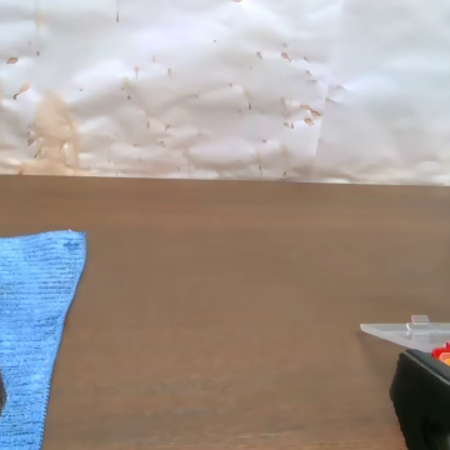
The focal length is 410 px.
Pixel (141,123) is 0.081m above the tabletop.
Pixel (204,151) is 0.043m above the tabletop.
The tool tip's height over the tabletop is 0.170m.
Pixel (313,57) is 0.183m above the tabletop.
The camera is 0.248m above the tabletop.
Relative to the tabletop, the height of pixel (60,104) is 0.103m.
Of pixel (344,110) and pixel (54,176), pixel (54,176) is lower.
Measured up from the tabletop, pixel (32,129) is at 0.067m.
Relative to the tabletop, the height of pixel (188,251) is 0.000m.
